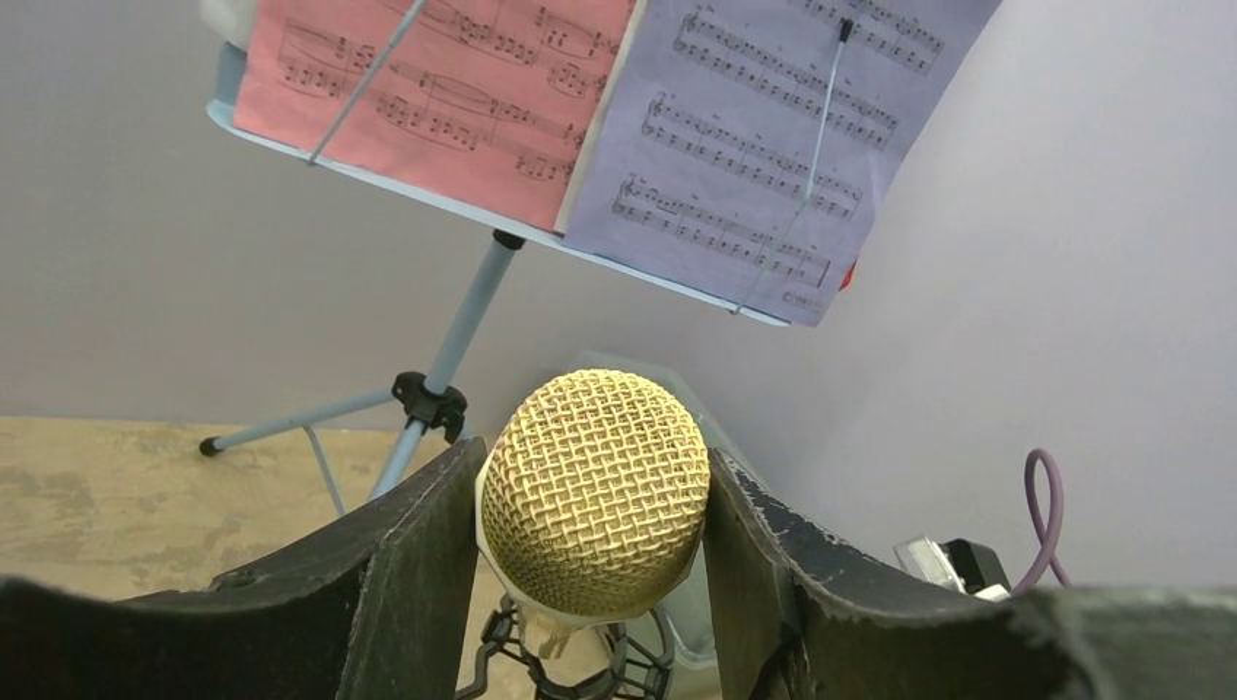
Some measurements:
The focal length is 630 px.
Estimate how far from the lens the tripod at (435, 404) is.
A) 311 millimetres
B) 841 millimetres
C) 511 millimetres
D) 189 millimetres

C)

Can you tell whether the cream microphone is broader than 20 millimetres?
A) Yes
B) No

A)

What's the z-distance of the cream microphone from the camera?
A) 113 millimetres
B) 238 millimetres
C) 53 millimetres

A)

